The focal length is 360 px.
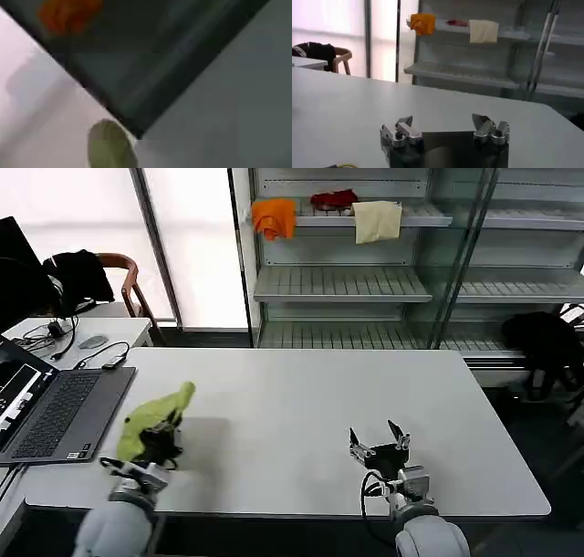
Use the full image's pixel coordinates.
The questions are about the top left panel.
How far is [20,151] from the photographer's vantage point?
170.1 centimetres

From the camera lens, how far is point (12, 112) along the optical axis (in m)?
1.670

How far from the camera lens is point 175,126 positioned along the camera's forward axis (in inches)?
22.34

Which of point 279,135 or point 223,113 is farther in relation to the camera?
point 223,113

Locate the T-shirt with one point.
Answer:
[113, 161]

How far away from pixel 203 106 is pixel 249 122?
13.4cm

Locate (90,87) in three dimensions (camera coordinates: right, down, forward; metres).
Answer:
(-0.240, 0.015, 1.508)

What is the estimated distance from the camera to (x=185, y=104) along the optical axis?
1.997 feet

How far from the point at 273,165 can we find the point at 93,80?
1230 mm

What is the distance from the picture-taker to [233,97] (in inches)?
19.49

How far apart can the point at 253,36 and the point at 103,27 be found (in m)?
0.973

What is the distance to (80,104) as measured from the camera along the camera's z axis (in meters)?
1.722

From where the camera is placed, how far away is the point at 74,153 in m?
1.750

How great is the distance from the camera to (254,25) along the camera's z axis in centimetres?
64.1

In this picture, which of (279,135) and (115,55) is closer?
(279,135)

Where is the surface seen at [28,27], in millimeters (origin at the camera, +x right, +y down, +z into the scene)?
(-501, -239, 1482)

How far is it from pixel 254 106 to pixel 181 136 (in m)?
0.128

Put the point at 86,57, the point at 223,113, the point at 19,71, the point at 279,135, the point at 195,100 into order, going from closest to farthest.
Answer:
the point at 279,135 → the point at 223,113 → the point at 195,100 → the point at 86,57 → the point at 19,71
